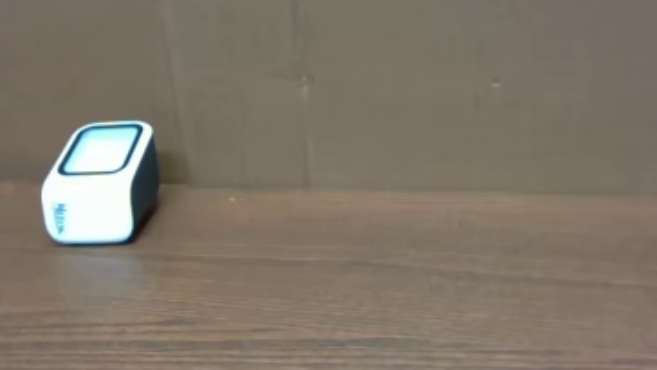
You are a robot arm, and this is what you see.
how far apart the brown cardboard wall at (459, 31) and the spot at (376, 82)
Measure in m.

0.093 metres

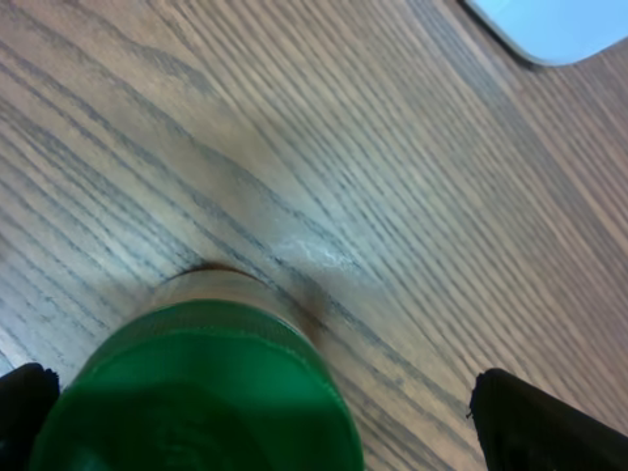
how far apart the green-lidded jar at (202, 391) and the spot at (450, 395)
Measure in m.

0.141 metres

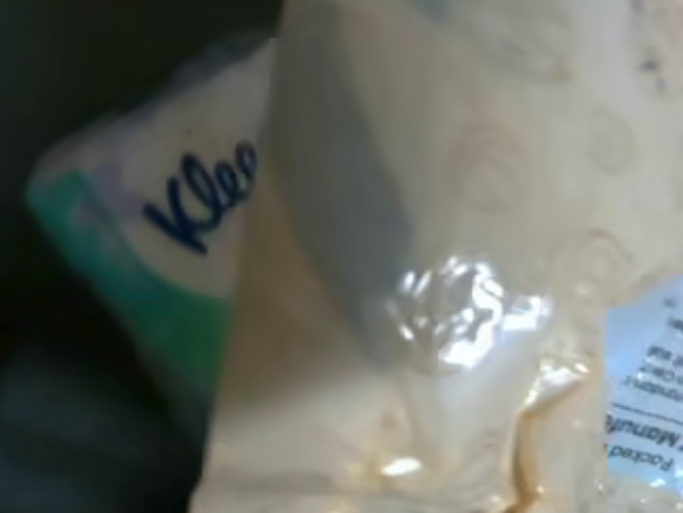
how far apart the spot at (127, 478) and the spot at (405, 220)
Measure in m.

0.078 metres

